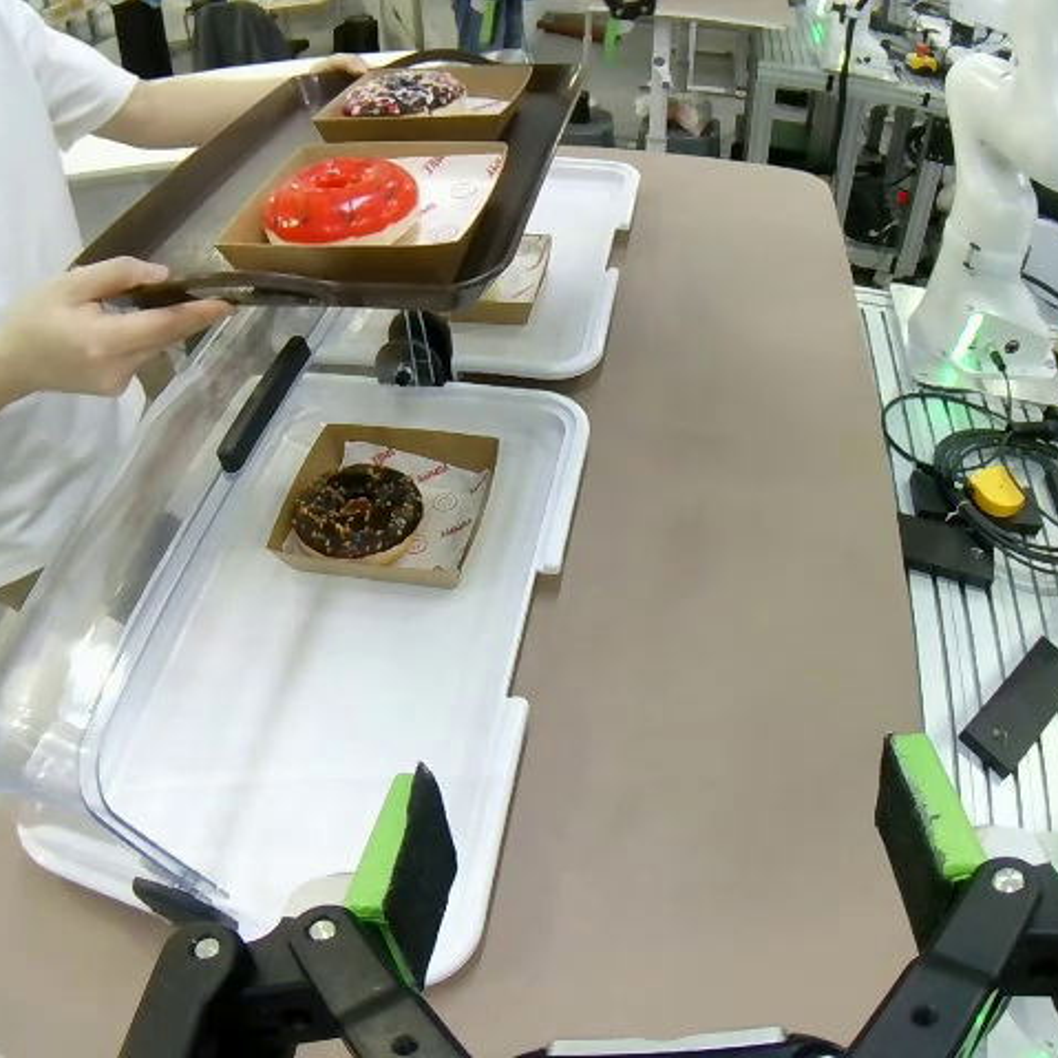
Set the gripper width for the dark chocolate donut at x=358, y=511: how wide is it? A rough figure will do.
Side to side, the width of the dark chocolate donut at x=358, y=511 is about 9 centimetres.
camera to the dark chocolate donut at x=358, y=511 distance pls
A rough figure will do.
The camera is separated from the dark chocolate donut at x=358, y=511 by 55 centimetres.
